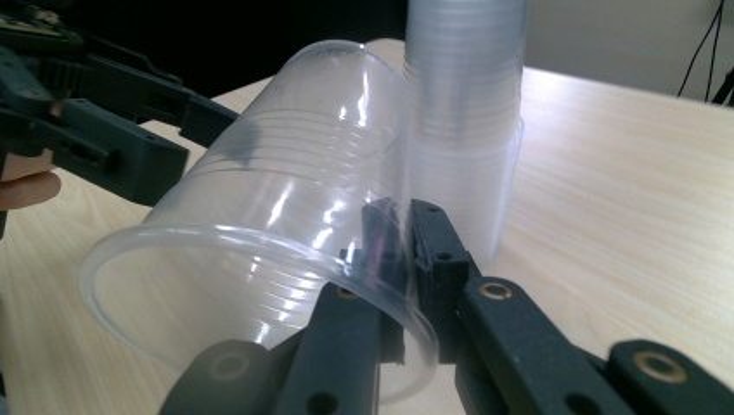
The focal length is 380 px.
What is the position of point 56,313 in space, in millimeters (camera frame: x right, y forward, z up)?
(-201, 241, -69)

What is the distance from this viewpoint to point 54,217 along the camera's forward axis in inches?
12.80

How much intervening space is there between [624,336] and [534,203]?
0.116m

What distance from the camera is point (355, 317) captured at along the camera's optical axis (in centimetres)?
6.6

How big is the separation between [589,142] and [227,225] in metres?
0.375

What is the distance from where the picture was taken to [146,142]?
11.5 cm

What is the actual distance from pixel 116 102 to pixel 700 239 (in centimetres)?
35.8

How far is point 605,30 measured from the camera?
4.063ft

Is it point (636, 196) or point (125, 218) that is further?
point (125, 218)

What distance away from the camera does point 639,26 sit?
1.165 metres

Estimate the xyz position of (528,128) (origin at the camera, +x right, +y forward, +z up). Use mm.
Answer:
(165, 382, 80)

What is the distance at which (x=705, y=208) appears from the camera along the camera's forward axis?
272mm

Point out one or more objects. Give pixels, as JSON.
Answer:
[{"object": "single clear cup", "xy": [284, 215]}]

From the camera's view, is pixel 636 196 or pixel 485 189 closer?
pixel 485 189

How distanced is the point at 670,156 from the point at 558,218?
14.5 centimetres

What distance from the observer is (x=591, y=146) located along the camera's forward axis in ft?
1.144

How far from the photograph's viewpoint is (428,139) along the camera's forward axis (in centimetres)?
19.0

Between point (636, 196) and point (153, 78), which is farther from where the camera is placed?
point (636, 196)
